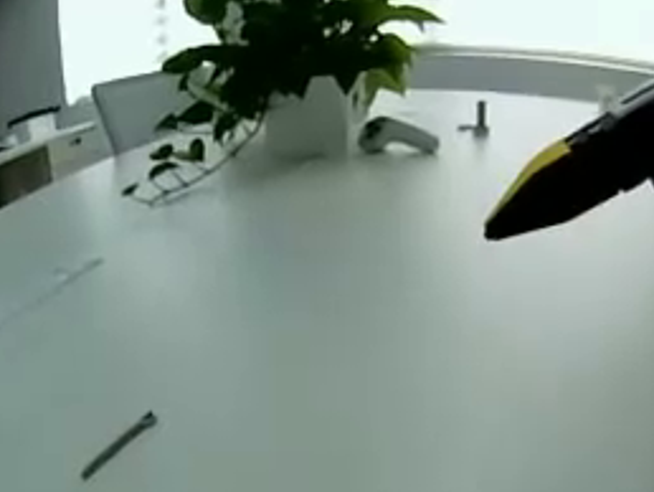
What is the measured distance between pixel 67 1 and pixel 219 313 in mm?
4175

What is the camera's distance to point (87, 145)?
300.5 cm

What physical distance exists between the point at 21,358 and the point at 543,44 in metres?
2.305

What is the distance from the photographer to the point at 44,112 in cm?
323.3

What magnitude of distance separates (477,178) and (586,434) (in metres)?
0.473

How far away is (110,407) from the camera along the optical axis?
281mm

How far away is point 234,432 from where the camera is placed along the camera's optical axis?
0.247 meters

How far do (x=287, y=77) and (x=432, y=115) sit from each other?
0.560 m

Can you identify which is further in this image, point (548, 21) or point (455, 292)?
point (548, 21)

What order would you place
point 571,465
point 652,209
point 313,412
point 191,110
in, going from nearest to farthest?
point 571,465, point 313,412, point 652,209, point 191,110

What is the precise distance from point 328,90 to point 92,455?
67.1 centimetres

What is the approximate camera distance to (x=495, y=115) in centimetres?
121.0

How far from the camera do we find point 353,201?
0.587 m

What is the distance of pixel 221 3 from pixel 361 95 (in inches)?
10.71

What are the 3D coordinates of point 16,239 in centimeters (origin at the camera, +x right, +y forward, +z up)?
(-44.9, 68.8, 3.8)

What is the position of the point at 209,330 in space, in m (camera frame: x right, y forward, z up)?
(-0.078, 0.347, -0.053)

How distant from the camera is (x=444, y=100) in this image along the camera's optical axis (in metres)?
1.509

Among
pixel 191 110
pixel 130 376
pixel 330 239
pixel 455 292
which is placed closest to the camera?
pixel 130 376

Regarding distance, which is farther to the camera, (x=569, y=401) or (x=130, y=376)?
(x=130, y=376)

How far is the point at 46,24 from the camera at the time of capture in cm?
363.8

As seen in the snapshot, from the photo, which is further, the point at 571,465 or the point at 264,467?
the point at 264,467

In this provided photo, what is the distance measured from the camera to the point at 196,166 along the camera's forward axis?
2.908 ft

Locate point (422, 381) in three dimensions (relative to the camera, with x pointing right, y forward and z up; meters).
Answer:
(0.049, 0.268, -0.070)
